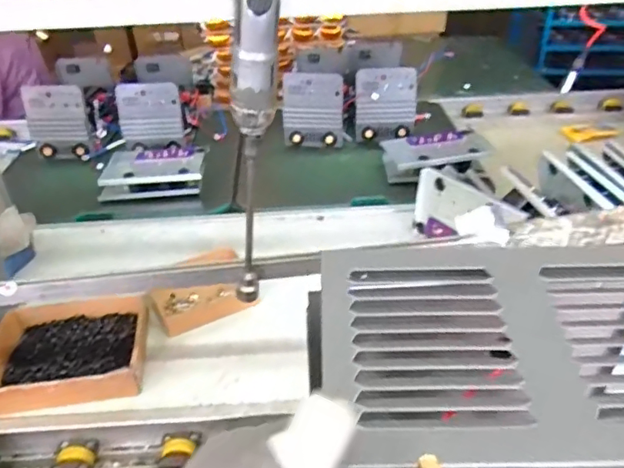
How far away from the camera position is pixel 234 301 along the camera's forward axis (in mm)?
1002

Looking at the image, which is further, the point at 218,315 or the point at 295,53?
the point at 295,53

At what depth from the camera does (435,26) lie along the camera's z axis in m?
2.398

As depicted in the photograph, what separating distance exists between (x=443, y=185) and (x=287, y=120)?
21.46 inches

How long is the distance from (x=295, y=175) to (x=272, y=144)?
0.106 m

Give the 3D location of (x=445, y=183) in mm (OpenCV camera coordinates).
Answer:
(255, -97, 1057)

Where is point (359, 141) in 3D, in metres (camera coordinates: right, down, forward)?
(0.128, -0.249, 1.484)

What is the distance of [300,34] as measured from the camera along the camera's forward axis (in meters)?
1.677

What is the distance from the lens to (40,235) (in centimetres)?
118.8

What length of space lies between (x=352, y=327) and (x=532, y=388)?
0.273ft

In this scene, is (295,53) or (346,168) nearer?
(346,168)

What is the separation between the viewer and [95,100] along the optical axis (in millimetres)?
1527

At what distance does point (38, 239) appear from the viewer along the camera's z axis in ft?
3.871

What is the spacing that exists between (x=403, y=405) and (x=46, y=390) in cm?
71.5

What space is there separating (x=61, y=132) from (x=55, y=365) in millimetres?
782

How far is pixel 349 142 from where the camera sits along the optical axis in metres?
1.482

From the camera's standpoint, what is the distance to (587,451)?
0.222 meters

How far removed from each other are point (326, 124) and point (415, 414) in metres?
1.265

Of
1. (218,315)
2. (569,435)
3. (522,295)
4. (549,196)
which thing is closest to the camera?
(569,435)

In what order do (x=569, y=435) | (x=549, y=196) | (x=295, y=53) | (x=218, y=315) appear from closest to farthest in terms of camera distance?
(x=569, y=435), (x=218, y=315), (x=549, y=196), (x=295, y=53)

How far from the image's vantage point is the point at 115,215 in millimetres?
1305

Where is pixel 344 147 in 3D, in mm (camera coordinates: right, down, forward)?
(87, -232, 1479)

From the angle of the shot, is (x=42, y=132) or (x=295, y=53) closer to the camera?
(x=42, y=132)
